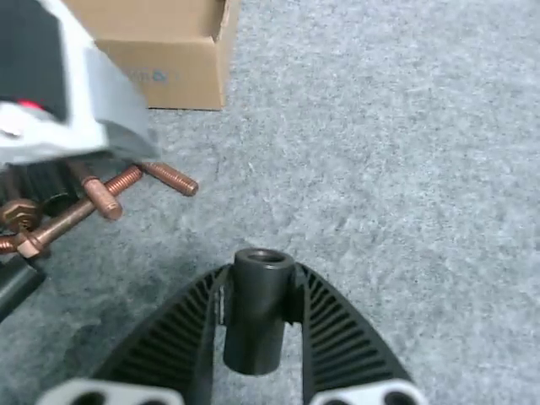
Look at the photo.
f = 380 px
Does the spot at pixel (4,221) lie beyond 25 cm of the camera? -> No.
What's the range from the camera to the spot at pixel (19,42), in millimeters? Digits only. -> 100
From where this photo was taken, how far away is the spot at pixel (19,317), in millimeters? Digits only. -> 176
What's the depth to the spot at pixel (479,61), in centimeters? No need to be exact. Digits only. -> 30
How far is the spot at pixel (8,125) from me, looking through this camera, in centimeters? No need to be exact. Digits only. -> 10
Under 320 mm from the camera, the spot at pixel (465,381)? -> Yes.
